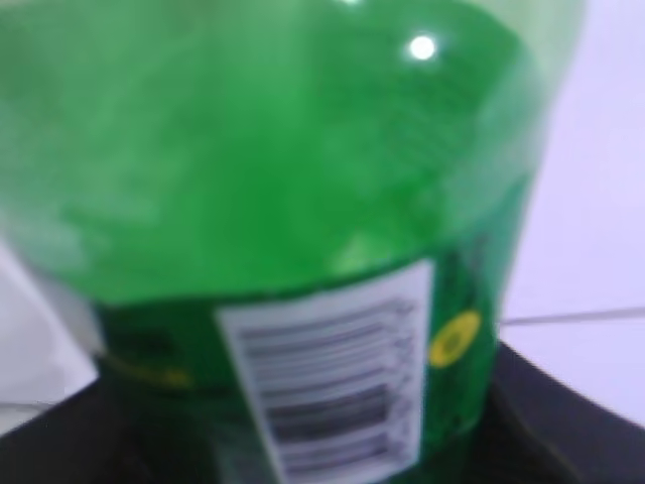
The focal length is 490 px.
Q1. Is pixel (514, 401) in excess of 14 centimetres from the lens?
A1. Nope

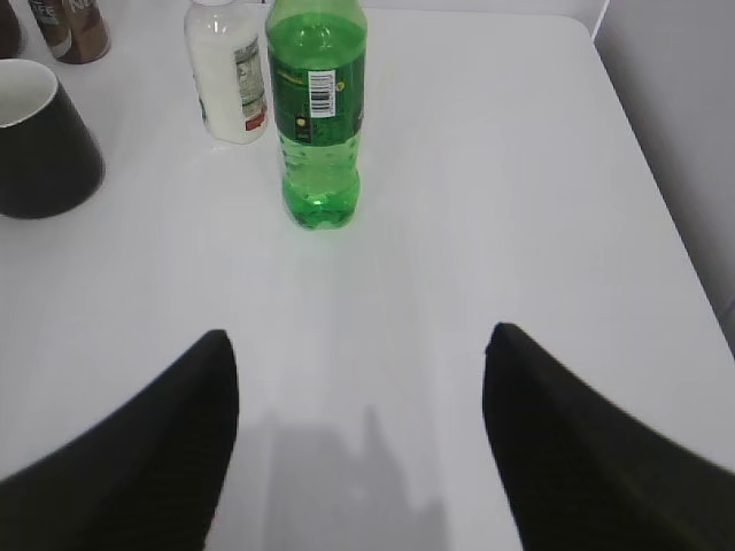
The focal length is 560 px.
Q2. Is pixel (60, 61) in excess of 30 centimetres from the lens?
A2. Yep

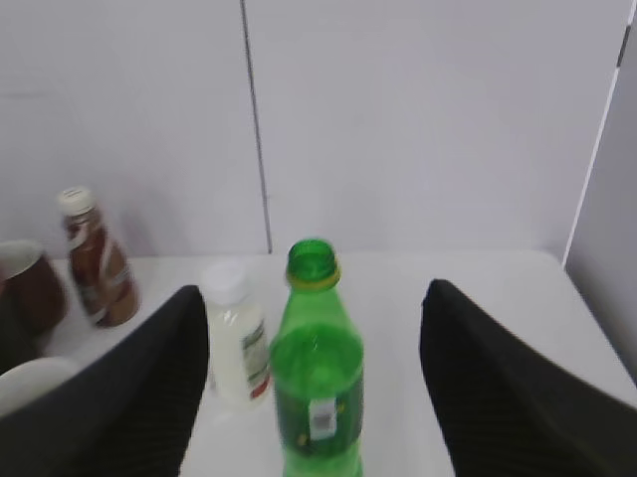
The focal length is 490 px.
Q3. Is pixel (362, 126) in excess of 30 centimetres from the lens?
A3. Yep

